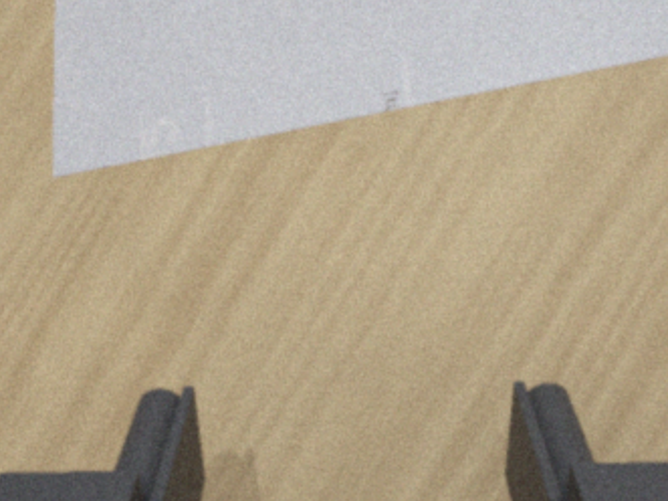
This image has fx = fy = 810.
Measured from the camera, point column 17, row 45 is 184 mm away.
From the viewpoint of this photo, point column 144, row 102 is 170 mm away.
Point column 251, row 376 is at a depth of 150 mm.
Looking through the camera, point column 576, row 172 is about 139 mm away.
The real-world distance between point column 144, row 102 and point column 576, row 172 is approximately 89 mm.
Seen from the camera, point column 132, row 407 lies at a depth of 156 mm.
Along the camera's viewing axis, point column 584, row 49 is 143 mm out.
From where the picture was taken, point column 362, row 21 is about 158 mm away.
